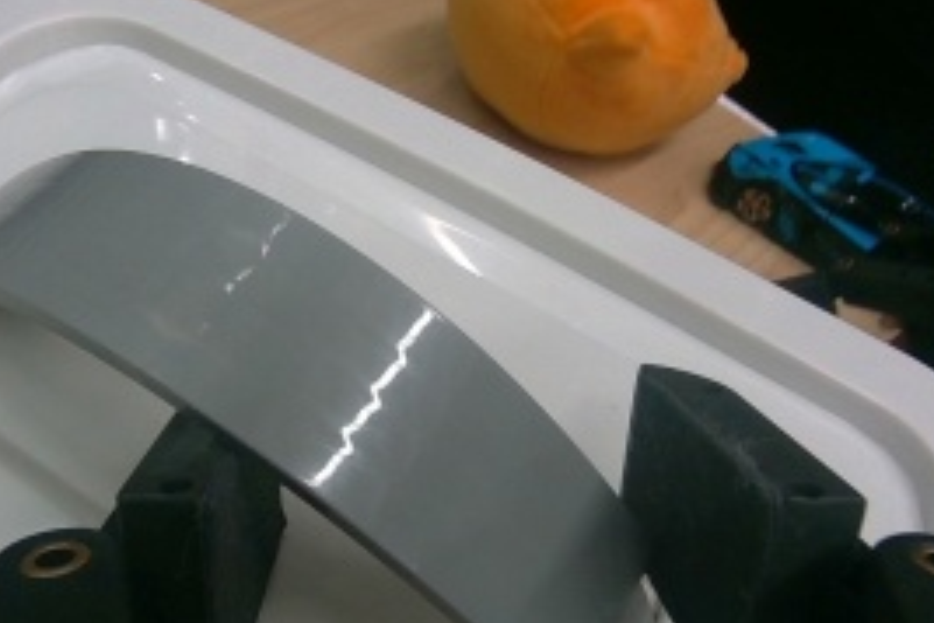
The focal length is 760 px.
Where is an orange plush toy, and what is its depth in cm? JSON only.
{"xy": [589, 61], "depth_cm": 32.9}
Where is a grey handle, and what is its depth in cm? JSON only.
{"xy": [309, 414], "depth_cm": 8.3}
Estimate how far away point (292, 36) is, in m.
0.436
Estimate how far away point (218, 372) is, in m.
0.082
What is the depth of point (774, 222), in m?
0.371
